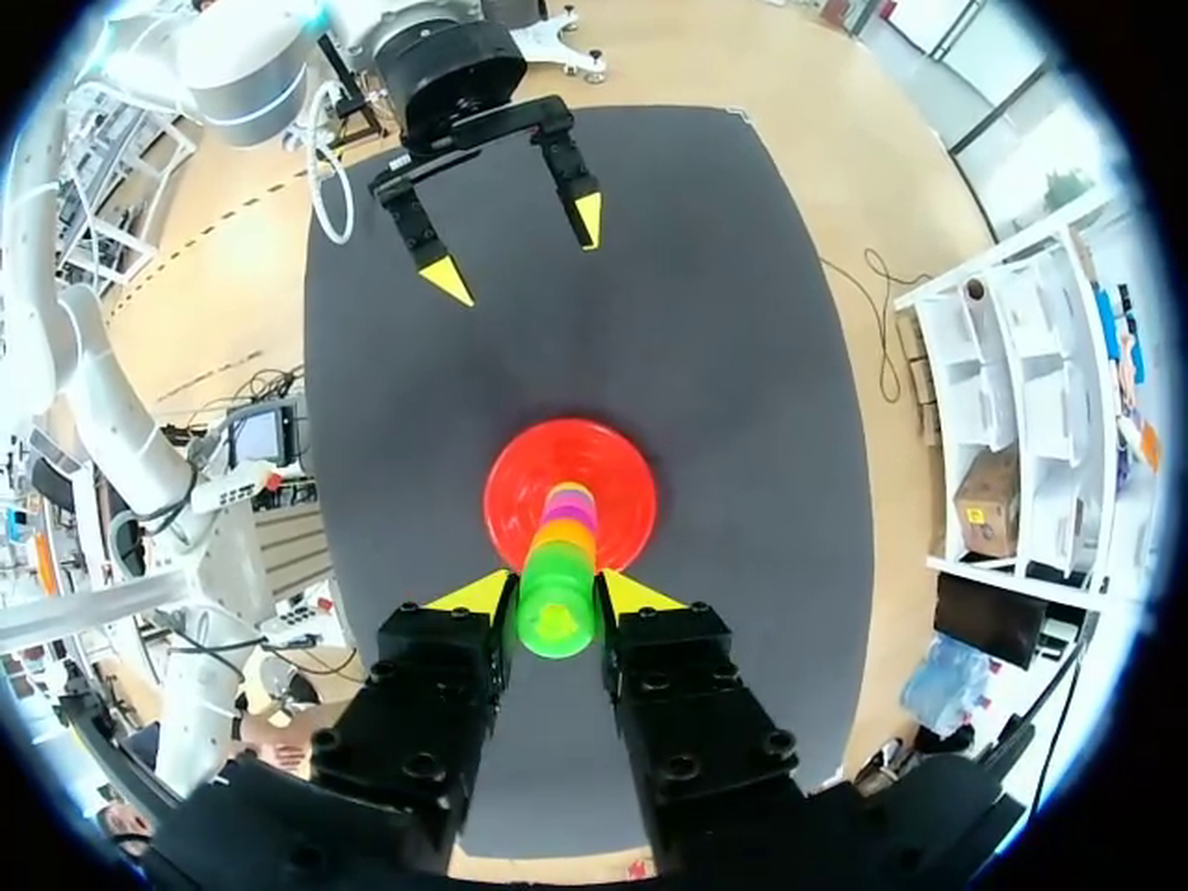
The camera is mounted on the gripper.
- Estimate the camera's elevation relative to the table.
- 40.0 cm
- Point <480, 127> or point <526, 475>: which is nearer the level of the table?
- Point <526, 475>
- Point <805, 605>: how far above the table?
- 0.0 cm
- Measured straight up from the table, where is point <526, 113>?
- 23.0 cm
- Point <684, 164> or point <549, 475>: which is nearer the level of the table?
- Point <684, 164>
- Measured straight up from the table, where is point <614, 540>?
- 2.5 cm
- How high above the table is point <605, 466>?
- 2.5 cm
